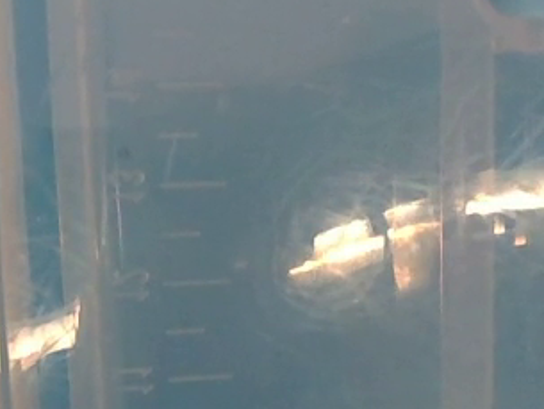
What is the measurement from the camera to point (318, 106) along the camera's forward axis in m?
0.20

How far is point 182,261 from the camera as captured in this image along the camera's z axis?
197mm

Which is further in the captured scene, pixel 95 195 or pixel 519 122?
pixel 519 122

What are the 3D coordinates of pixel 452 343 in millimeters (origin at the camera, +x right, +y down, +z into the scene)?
(55, 43, 212)

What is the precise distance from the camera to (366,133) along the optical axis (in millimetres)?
207

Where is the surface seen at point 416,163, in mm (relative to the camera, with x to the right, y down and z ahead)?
(43, -12, 210)

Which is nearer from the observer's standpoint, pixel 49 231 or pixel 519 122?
pixel 49 231

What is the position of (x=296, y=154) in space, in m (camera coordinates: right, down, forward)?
(0.007, -0.014, 0.203)

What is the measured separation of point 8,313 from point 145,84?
0.07 m

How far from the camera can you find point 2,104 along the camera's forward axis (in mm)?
187

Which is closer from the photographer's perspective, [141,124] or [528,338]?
[141,124]

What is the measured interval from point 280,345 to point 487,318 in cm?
6.5

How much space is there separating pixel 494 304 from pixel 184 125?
4.26 inches

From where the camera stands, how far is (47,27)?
18.8 centimetres

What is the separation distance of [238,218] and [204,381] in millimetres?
48

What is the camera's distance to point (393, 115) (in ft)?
0.68

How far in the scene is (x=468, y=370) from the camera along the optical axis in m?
0.21

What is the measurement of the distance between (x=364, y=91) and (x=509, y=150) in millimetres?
49

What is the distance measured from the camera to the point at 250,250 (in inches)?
7.92

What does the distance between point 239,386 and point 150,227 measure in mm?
53

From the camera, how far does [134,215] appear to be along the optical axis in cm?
19.4
